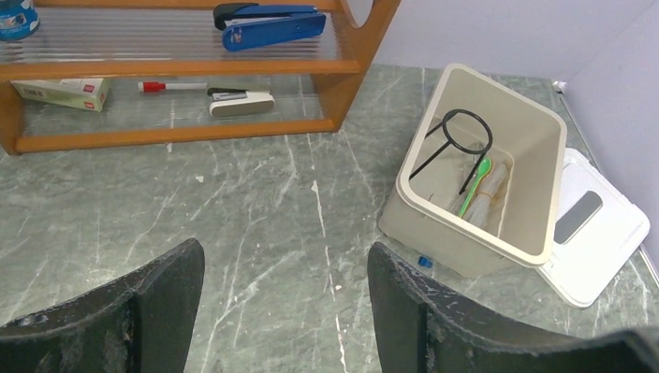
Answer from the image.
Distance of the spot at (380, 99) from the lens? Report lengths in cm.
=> Approx. 78.4 centimeters
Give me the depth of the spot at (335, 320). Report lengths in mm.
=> Approx. 550 millimeters
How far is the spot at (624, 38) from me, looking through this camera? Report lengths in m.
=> Approx. 0.862 meters
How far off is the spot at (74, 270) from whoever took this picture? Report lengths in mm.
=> Approx. 487 millimeters
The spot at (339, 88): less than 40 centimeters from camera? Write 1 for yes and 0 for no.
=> 0
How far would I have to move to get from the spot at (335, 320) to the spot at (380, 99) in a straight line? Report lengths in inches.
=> Approx. 16.9 inches
